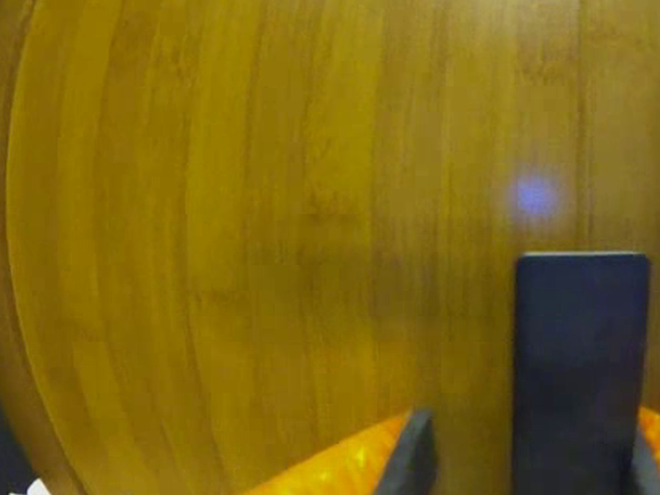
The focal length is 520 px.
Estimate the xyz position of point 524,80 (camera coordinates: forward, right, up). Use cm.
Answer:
(13.3, 5.5, 5.5)

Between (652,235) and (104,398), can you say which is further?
(104,398)

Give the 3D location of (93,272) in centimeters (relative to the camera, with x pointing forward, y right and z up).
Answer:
(18.2, -9.2, -1.3)

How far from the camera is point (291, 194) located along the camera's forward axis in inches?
6.16

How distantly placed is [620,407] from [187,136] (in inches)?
6.16

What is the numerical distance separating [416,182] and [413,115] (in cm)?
2.2

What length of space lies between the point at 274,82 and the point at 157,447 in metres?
0.165

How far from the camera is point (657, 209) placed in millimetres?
126

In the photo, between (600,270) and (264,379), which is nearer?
(600,270)

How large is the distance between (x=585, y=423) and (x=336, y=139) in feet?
0.373

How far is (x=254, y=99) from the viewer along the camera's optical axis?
15.5 centimetres

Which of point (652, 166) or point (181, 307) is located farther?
point (181, 307)

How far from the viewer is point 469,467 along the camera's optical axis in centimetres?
15.4

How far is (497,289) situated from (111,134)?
0.145 m

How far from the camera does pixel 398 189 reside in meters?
0.148

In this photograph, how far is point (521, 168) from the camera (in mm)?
137

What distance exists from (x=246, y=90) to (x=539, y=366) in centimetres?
12.5

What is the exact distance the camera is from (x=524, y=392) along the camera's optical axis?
116 mm

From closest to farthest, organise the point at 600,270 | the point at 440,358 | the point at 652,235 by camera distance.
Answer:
the point at 600,270 < the point at 652,235 < the point at 440,358

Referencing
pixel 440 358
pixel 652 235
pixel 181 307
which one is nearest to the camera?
pixel 652 235

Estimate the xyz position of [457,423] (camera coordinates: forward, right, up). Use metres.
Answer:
(0.154, 0.037, -0.066)

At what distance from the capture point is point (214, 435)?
181 millimetres

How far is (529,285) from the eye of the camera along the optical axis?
0.113 m
